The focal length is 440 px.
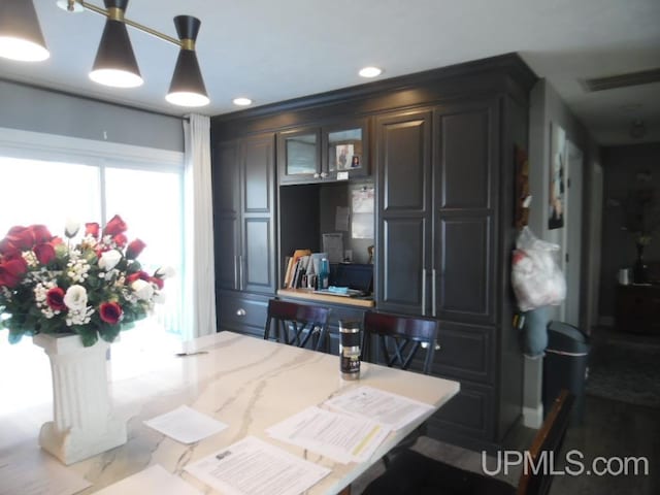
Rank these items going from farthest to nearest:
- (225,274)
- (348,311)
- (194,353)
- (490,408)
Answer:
(225,274)
(348,311)
(490,408)
(194,353)

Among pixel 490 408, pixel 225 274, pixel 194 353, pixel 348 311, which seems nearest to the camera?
pixel 194 353

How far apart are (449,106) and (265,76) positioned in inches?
47.4

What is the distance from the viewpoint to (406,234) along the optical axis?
293 cm

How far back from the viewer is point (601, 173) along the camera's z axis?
18.8ft

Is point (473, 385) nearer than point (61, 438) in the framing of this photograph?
No

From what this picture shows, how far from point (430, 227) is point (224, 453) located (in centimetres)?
201

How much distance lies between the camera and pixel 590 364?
4.33 meters

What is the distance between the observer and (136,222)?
144 inches

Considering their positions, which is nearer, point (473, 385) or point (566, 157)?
point (473, 385)

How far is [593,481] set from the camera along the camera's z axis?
242cm

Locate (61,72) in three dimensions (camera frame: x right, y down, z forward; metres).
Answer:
(-1.71, -1.11, 2.80)

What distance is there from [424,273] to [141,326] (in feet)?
8.01

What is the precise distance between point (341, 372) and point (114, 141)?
2.76 meters

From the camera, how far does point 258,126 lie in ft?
12.3

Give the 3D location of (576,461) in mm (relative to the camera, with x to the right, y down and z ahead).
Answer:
(1468, 1272, 2621)

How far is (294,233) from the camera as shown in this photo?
3.75 m

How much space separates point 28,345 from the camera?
3100 mm

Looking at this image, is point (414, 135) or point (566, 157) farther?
point (566, 157)

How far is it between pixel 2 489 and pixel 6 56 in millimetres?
1098

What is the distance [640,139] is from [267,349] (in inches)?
213

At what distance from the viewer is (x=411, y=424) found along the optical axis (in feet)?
4.42

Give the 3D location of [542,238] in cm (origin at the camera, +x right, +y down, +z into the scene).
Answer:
(147, -6, 303)
